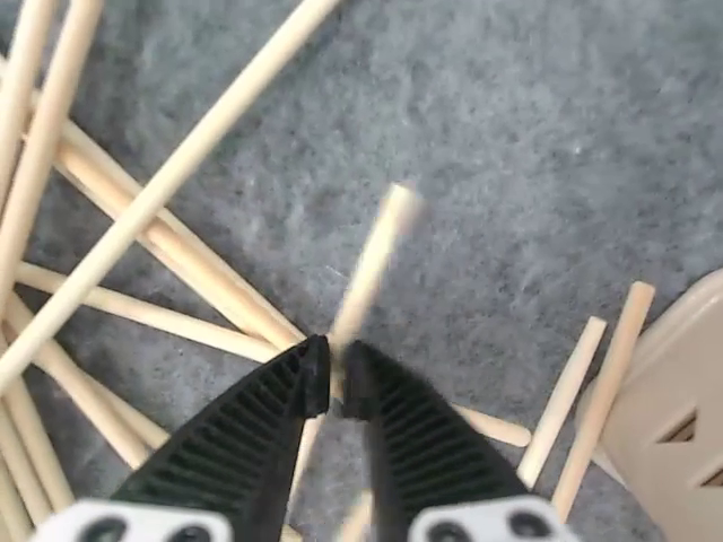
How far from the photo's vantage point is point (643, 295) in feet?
0.454

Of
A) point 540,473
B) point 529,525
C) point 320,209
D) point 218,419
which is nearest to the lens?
point 529,525

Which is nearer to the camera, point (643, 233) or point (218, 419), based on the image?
point (218, 419)

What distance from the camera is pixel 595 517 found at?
0.160m

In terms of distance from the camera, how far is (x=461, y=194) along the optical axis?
134 millimetres

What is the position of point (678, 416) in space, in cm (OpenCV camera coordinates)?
(7.3, 3.4, 12.1)

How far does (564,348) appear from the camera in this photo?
0.145m

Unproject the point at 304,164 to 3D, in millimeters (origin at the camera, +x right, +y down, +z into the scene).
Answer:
(-18, -28, 131)

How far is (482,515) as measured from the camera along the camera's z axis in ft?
0.246

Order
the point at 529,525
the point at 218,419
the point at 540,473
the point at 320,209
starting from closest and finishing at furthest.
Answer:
1. the point at 529,525
2. the point at 218,419
3. the point at 320,209
4. the point at 540,473

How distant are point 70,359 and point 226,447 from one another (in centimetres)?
7.8

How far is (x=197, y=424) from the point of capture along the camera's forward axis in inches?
3.77

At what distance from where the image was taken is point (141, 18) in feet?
0.400

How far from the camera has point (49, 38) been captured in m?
0.121

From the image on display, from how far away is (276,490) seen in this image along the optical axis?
93 millimetres

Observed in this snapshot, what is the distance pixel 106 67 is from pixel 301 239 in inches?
2.46

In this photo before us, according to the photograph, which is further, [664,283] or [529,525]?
[664,283]

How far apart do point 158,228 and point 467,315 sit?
0.272 ft

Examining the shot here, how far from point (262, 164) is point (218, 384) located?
0.064 meters

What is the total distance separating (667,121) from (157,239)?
0.427 ft

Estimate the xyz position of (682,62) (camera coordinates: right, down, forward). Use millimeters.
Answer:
(77, -52, 127)

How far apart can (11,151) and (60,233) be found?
0.024 meters
